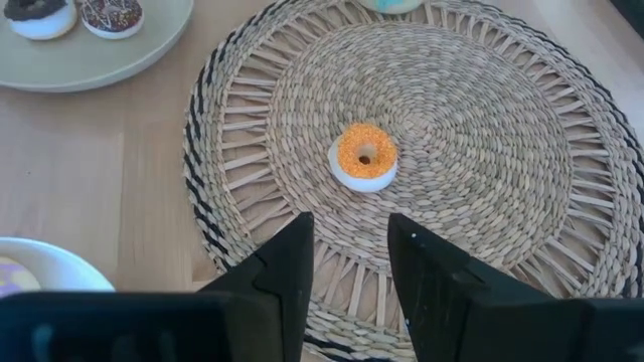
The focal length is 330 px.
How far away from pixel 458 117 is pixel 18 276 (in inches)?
12.45

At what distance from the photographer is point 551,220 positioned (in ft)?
0.762

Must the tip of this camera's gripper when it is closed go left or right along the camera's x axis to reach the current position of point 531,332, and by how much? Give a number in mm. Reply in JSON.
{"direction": "right", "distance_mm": 18}

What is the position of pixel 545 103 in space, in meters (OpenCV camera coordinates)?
(0.201, -0.069, 0.285)

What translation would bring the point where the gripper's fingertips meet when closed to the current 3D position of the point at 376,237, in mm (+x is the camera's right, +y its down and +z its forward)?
(29, 20, 111)

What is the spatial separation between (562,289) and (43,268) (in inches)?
12.61

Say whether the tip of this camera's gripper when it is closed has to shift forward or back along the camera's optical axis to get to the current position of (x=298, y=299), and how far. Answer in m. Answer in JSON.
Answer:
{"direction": "back", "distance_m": 0.031}

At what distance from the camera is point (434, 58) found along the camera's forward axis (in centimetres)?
30.1

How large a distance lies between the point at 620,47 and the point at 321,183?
1.136 feet

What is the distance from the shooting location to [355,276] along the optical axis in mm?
209

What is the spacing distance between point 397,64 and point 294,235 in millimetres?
252

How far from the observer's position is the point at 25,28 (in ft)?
0.866

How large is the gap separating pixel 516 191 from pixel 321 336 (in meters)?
0.176

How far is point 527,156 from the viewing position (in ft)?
0.843

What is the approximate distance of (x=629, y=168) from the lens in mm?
253

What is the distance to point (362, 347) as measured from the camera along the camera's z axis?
0.189 m

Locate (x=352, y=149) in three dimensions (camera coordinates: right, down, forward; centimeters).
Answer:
(2.4, -2.3, 23.2)

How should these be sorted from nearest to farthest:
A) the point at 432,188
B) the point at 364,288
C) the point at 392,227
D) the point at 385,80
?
the point at 392,227 → the point at 364,288 → the point at 432,188 → the point at 385,80

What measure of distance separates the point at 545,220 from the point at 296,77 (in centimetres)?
22.2

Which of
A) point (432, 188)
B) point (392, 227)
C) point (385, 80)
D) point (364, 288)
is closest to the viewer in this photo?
point (392, 227)

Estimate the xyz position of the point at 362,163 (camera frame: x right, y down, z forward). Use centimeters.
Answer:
(3.2, -1.3, 23.8)

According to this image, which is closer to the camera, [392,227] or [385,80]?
[392,227]

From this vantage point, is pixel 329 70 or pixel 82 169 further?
pixel 329 70

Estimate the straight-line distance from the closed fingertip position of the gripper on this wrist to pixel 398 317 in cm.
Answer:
11.5

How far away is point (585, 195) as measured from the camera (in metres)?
0.243

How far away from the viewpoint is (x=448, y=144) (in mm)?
259

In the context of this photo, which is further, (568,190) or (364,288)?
(568,190)
